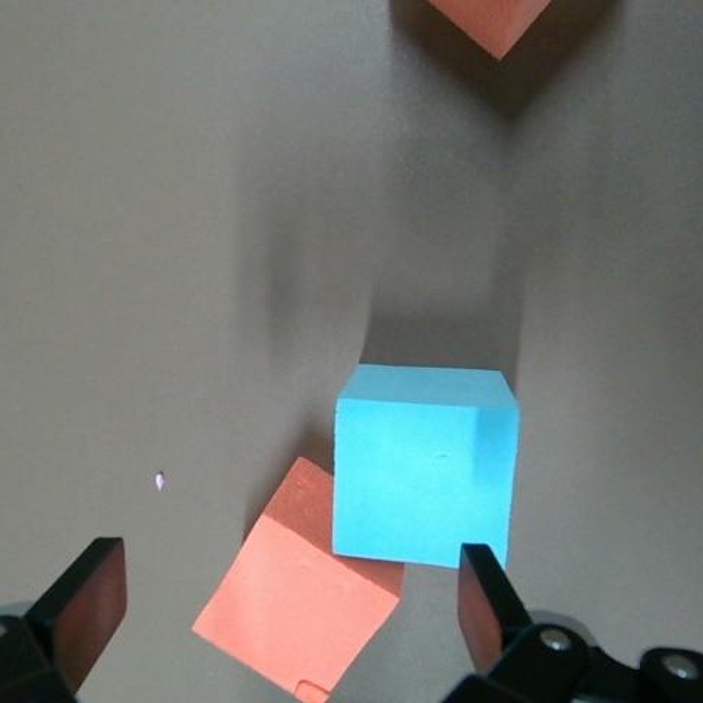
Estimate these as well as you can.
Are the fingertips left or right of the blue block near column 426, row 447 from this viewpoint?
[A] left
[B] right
[A] left
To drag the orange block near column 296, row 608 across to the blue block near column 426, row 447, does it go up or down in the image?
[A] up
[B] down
[A] up
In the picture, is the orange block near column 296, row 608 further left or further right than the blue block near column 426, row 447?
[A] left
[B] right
[A] left
